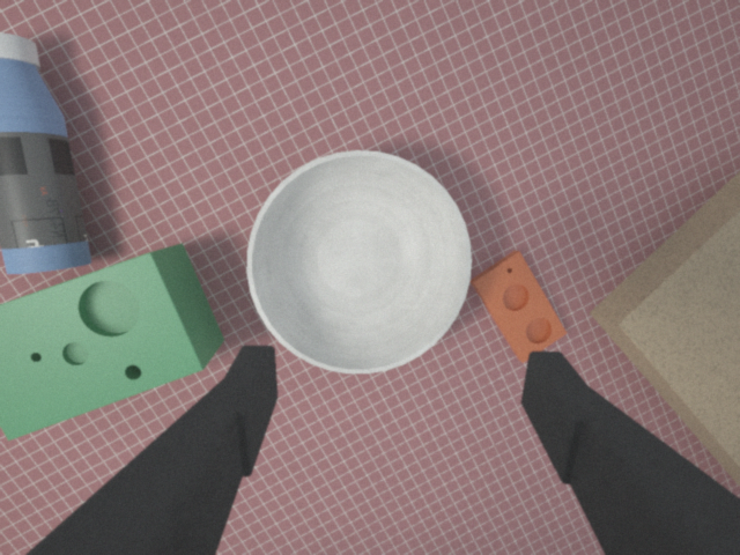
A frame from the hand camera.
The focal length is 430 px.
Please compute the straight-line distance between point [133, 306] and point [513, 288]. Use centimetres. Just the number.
26.5
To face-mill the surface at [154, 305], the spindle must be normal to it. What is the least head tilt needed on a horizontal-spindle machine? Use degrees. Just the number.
90
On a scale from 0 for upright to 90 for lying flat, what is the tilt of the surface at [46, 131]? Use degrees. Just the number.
28
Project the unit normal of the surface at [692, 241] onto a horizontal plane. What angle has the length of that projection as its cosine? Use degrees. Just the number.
0
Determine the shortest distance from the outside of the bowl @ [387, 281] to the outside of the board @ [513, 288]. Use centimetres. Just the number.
3.2
